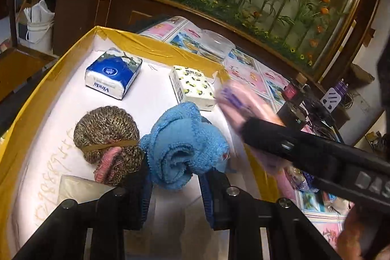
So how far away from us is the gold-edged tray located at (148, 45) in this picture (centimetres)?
around 27.6 cm

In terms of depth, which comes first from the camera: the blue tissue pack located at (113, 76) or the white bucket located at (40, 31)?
the blue tissue pack

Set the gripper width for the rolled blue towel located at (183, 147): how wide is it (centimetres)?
around 4.7 cm

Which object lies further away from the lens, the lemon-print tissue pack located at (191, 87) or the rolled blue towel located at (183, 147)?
the lemon-print tissue pack

